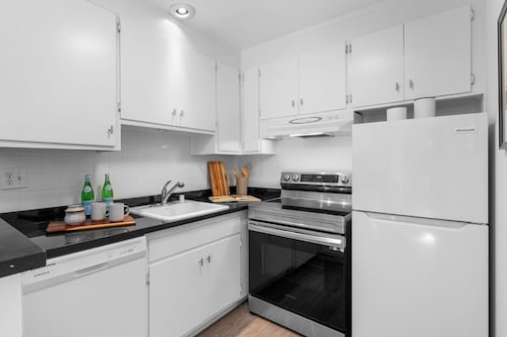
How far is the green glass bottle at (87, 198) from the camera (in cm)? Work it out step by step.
Edge pixels: (87, 174), (87, 216)
True size ≈ 27.7 cm
Size in pixels = 216 − 174 = 42 px
Focal length ≈ 280 px
Depth = focal length × true size ÷ size in pixels = 280 × 27.7 ÷ 42 = 184.7 cm
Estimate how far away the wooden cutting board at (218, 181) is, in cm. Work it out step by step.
Edge pixels: (215, 160), (221, 196)
True size ≈ 37.6 cm
Size in pixels = √((221 − 215)² + (196 − 160)²) = 36 px
Depth = focal length × true size ÷ size in pixels = 280 × 37.6 ÷ 36 = 292.4 cm
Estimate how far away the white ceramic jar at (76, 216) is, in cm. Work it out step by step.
Edge pixels: (64, 217), (86, 217)
True size ≈ 12.0 cm
Size in pixels = 86 − 64 = 22 px
Depth = focal length × true size ÷ size in pixels = 280 × 12.0 ÷ 22 = 152.7 cm
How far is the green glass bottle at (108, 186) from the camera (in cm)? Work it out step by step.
Edge pixels: (108, 174), (106, 203)
True size ≈ 20.2 cm
Size in pixels = √((108 − 106)² + (203 − 174)²) = 29 px
Depth = focal length × true size ÷ size in pixels = 280 × 20.2 ÷ 29 = 195.0 cm
